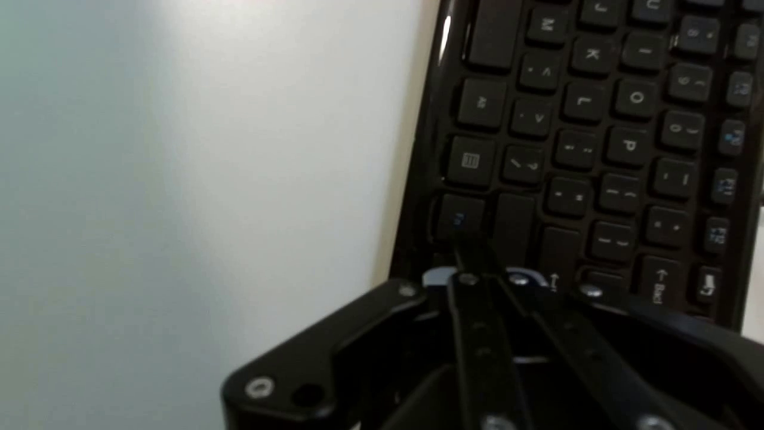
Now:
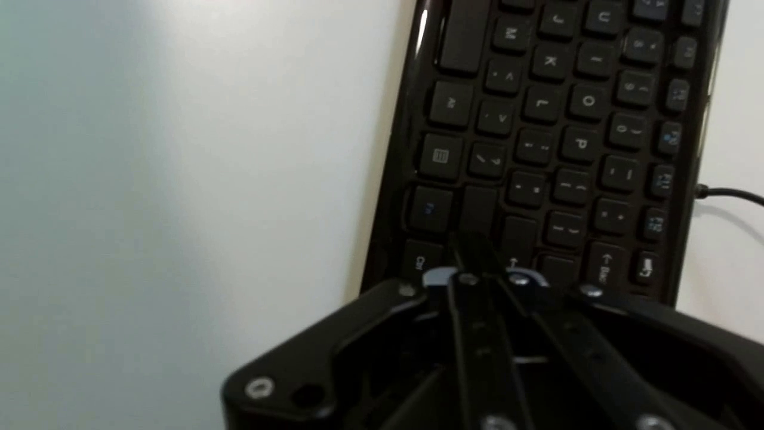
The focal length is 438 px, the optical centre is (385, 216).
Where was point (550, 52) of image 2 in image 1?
[591, 44]
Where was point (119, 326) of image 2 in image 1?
[123, 347]
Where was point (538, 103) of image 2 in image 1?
[579, 100]
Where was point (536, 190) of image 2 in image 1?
[578, 197]
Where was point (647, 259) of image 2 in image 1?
[708, 275]
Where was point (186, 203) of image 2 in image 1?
[195, 214]
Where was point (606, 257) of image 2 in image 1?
[661, 272]
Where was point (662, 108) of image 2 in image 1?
[722, 104]
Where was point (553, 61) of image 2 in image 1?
[595, 54]
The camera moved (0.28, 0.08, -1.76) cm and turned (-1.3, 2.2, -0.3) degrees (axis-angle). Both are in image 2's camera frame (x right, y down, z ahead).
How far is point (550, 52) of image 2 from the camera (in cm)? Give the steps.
Same point in image 1: (591, 44)
Lens distortion: small
Corrected for the turn = (591, 44) rotated by (1.3, -2.2, 0.3) degrees = (573, 37)
Disparity in x = 573 - 550 = 23 px
Pixels from centre = 573 - 385 = 188 px
Depth = (focal length · move right - pixels from centre · move ahead) / disparity = (438 · 0.28 - 188 · (-1.76)) / 23 = (122.64 - (-330.88)) / 23 = 453.52 / 23 = 19.7 cm
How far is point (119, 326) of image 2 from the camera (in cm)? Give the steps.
Same point in image 1: (123, 347)
Lens distortion: small
Corrected for the turn = (123, 347) rotated by (1.3, -2.2, 0.3) degrees = (101, 338)
Disparity in x = 101 - 119 = -18 px
Pixels from centre = 101 - 385 = -284 px
Depth = (focal length · move right - pixels from centre · move ahead) / disparity = (438 · 0.28 - (-284) · (-1.76)) / (-18) = (122.64 - 499.84) / (-18) = -377.2 / (-18) = 21.0 cm
